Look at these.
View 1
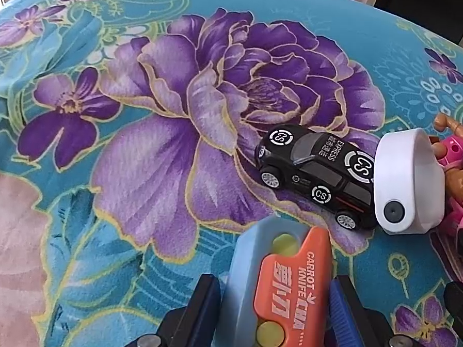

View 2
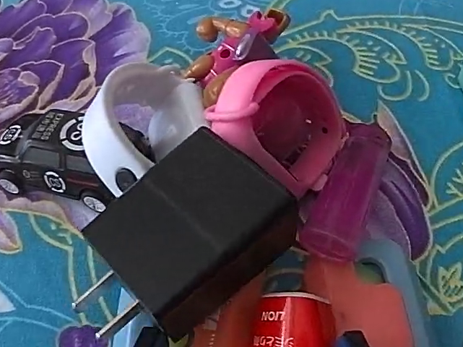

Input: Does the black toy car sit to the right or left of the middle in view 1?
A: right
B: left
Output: A
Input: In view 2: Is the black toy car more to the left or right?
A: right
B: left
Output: B
